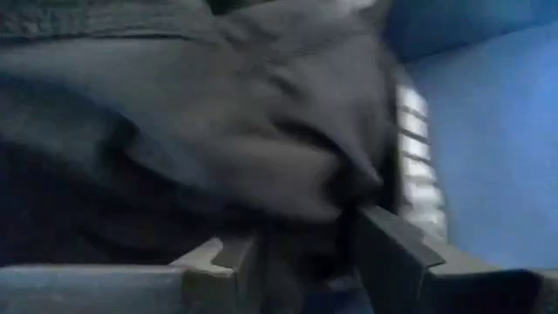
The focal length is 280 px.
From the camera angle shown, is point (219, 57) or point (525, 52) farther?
point (525, 52)

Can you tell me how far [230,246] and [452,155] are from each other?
0.16 metres

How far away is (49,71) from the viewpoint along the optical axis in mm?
73

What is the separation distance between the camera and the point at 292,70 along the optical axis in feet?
0.29

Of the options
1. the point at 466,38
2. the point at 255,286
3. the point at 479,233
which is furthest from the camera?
the point at 466,38

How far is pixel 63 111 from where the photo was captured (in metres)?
0.08

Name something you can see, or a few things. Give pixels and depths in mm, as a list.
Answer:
- black garment (336,188): 92 mm

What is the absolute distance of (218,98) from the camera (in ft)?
0.26

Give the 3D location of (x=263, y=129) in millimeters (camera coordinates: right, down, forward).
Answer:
(-5, -9, 82)

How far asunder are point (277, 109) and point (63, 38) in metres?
0.06

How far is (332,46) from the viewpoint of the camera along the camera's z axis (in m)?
0.10

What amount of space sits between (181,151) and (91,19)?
1.73 inches

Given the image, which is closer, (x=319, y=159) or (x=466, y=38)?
(x=319, y=159)

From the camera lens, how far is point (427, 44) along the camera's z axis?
207 millimetres

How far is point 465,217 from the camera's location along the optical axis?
5.83 inches

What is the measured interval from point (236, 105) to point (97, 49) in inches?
1.57

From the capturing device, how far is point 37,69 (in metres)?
0.07

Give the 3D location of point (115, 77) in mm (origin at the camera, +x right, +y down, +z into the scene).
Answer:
(-44, -22, 74)
